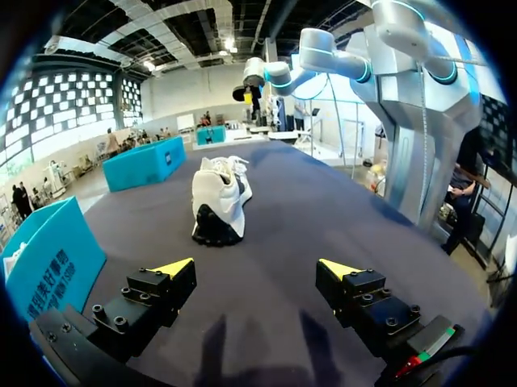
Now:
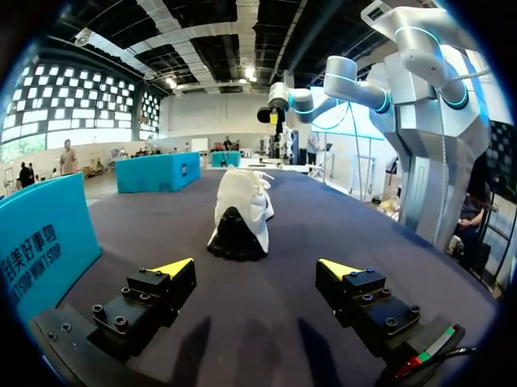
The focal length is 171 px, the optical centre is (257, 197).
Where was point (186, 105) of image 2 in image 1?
[167, 84]
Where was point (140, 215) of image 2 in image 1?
[133, 213]
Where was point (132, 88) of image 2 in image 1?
[109, 78]
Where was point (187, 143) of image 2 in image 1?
[171, 122]
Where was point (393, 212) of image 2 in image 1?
[383, 176]
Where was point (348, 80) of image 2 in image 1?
[324, 52]
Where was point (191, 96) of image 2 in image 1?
[172, 74]
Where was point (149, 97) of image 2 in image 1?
[129, 84]
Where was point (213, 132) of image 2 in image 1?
[198, 107]
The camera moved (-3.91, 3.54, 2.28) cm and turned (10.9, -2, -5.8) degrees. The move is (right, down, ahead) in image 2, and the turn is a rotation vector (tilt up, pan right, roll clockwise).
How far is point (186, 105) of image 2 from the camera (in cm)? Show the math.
Same point in image 1: (167, 84)
Lens distortion: too large to triangulate
Depth by eye ~ 623.2 cm
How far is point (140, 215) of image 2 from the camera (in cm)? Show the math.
Same point in image 1: (133, 213)
Lens distortion: too large to triangulate
Depth by eye ~ 35.5 cm
